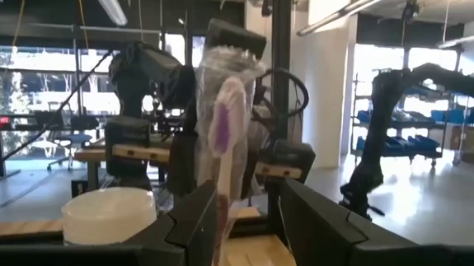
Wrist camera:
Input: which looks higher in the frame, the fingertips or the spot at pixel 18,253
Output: the fingertips
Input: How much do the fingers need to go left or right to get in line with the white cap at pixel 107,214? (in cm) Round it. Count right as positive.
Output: -14
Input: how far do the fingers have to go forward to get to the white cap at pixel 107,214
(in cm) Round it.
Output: 15
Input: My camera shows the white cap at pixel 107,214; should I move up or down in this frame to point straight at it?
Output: down
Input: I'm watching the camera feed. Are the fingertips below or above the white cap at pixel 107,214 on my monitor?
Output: above
